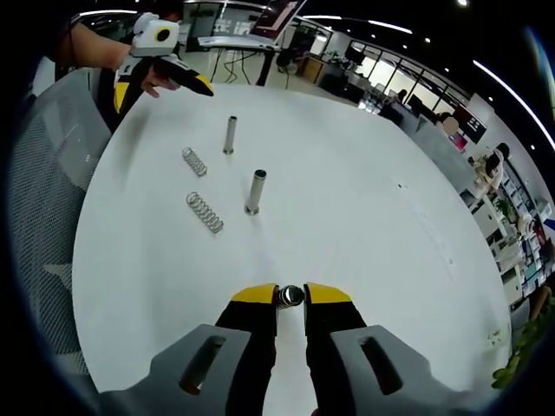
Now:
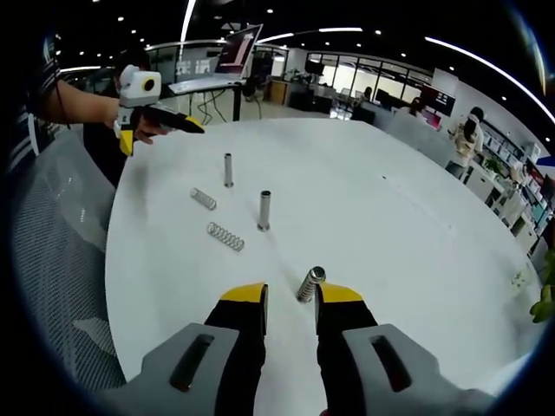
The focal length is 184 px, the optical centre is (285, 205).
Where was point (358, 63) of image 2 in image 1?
[399, 64]
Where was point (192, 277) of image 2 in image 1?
[157, 251]
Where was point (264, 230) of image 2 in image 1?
[251, 213]
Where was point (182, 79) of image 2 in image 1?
[216, 35]
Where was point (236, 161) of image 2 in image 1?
[244, 127]
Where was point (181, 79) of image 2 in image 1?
[215, 35]
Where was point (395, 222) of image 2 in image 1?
[397, 240]
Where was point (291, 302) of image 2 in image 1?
hidden
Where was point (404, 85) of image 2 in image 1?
[439, 99]
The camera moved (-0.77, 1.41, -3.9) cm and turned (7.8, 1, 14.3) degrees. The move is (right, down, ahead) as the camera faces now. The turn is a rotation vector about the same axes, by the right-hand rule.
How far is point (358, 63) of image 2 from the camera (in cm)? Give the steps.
Same point in image 1: (399, 64)
Lens distortion: too large to triangulate
Depth by eye ≈ 416.9 cm
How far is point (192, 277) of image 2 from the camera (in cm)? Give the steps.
Same point in image 1: (157, 251)
Lens distortion: too large to triangulate
Depth by eye ≈ 17.1 cm
